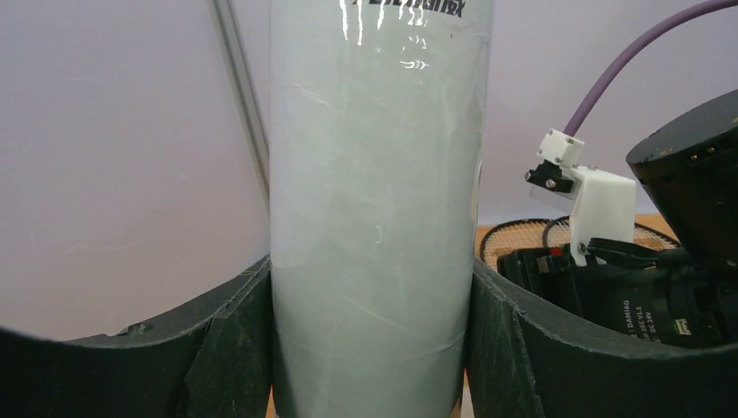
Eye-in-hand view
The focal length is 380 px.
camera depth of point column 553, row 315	86 mm
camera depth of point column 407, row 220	89 mm
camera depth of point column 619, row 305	192 mm
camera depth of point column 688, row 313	163 mm
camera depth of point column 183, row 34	505 mm
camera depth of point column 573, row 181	224 mm
